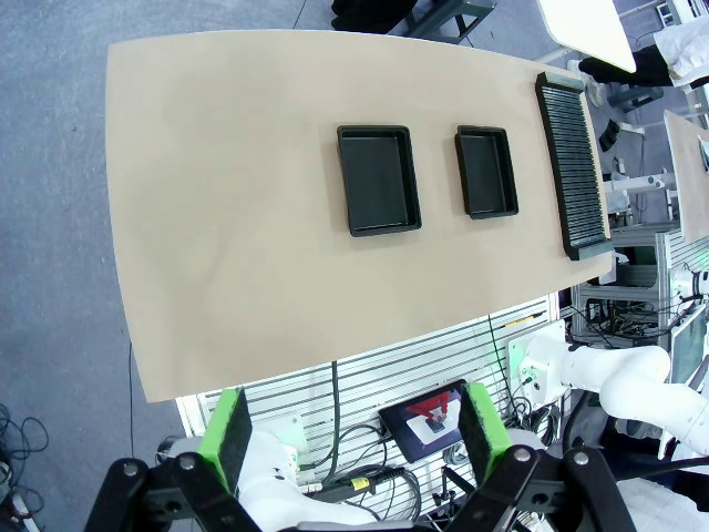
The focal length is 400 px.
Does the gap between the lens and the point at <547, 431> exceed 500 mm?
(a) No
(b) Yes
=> b
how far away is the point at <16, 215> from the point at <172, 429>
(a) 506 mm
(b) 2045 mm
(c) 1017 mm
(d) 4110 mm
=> c
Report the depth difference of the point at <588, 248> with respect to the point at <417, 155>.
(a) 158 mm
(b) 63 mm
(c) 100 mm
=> a
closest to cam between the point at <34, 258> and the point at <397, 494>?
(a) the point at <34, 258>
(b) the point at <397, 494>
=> b
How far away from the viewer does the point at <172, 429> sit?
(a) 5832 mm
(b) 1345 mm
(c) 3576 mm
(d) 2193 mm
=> b
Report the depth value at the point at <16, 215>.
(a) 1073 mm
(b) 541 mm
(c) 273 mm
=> a
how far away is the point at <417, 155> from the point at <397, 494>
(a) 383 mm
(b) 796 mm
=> b
